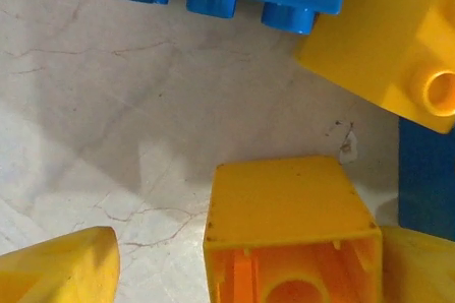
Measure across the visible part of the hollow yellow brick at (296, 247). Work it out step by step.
Physical size ~ 3.4 cm
Opposite edges: (204, 247), (382, 247)
Size in pixels = 382 - 204 = 178 px
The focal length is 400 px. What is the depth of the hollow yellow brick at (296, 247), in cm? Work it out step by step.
Distance = focal length * physical size / size in pixels = 400 * 3.4 / 178 = 7.6 cm
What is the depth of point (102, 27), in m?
0.104
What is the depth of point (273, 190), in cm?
9.4
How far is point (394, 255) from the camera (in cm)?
7.8
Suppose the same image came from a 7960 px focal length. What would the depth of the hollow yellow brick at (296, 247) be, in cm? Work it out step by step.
Distance = focal length * physical size / size in pixels = 7960 * 3.4 / 178 = 152.0 cm
